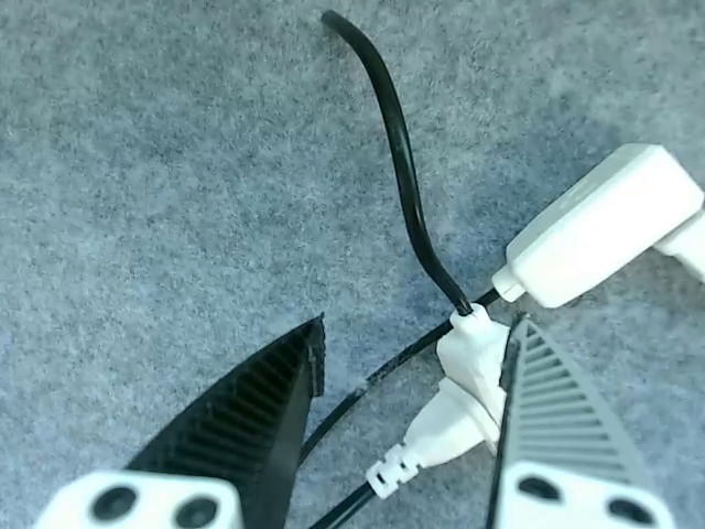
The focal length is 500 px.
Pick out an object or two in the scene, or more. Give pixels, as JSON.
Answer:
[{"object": "curving black cable", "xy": [402, 165]}]

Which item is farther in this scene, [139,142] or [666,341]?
[139,142]

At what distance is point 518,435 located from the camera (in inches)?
3.44

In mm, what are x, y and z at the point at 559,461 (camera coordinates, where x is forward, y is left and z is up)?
(81, -34, -32)

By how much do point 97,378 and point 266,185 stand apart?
0.385ft

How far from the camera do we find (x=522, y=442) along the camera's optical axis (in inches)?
3.38

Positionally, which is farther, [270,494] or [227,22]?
[227,22]

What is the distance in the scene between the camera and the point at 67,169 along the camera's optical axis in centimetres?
21.5

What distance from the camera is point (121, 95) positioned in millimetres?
205

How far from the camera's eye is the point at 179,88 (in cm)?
19.8

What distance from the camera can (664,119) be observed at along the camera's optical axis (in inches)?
6.23

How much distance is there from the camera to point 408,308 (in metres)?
0.184

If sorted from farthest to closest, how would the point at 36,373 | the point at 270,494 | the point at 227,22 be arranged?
the point at 36,373
the point at 227,22
the point at 270,494

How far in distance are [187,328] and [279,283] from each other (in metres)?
0.046

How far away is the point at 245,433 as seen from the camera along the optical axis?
0.307 ft

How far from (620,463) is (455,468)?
11.4cm

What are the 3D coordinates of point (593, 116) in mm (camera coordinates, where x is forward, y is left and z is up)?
(163, -79, 49)

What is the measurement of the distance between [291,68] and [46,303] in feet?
0.495
